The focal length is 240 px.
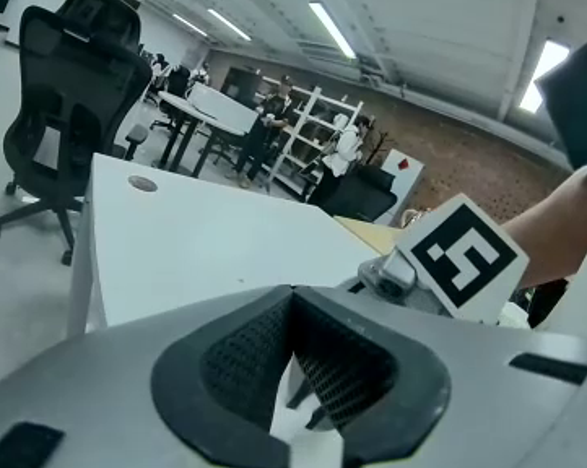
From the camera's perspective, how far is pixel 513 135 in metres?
2.615

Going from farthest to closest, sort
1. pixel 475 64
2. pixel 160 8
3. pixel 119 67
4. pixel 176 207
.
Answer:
pixel 160 8 → pixel 475 64 → pixel 119 67 → pixel 176 207

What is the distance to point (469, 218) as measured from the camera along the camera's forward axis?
0.480ft

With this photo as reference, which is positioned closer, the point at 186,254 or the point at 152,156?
the point at 186,254

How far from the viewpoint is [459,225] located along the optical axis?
0.490 feet

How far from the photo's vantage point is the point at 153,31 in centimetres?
372.9

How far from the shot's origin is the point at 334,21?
7.381ft

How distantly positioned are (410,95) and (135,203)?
4.335 m

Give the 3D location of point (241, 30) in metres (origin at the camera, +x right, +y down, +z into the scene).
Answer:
(-1.141, -4.336, 4.024)

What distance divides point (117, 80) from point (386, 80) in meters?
4.332

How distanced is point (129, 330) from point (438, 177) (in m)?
4.155

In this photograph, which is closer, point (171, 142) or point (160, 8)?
point (171, 142)

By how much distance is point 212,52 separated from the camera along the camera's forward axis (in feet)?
15.210

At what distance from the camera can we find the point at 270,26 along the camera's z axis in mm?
3693

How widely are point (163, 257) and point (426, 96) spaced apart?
4305 millimetres

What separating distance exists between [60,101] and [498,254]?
1091mm

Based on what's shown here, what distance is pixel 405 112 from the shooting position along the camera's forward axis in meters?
3.647

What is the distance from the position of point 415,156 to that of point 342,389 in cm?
421.5

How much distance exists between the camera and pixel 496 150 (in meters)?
2.966

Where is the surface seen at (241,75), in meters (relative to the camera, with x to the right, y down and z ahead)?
(-0.996, -2.948, 3.904)

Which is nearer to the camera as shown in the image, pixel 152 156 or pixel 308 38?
pixel 152 156

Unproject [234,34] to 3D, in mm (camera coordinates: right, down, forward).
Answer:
(-1333, -4382, 4206)

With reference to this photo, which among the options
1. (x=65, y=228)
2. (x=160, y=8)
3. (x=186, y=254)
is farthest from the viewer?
(x=160, y=8)
